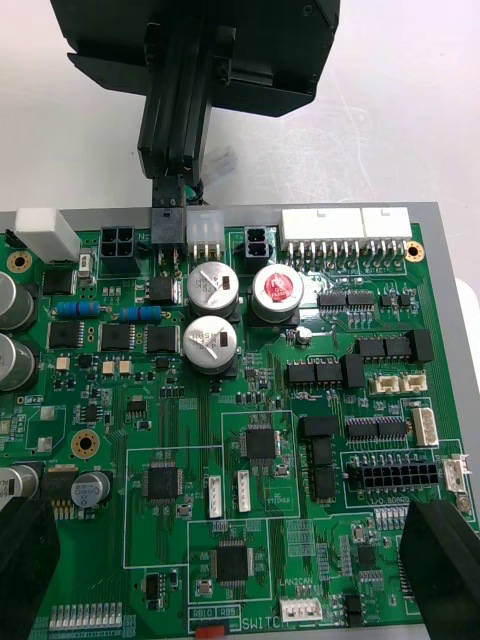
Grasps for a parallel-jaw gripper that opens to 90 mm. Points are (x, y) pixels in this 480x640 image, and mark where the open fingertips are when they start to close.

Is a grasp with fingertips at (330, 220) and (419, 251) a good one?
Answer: No

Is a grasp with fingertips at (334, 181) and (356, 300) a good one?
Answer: Yes

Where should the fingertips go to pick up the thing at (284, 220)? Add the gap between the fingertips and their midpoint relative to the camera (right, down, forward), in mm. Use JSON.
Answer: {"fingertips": [[334, 192], [351, 287]], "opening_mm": 42, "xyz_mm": [43, -33, 155]}

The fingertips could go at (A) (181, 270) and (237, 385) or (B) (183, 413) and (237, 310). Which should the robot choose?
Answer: A

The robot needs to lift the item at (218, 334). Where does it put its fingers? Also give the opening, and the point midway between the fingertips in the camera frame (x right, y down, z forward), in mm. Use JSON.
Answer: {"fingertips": [[182, 265], [241, 388]], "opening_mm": 51, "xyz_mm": [-8, 1, 141]}

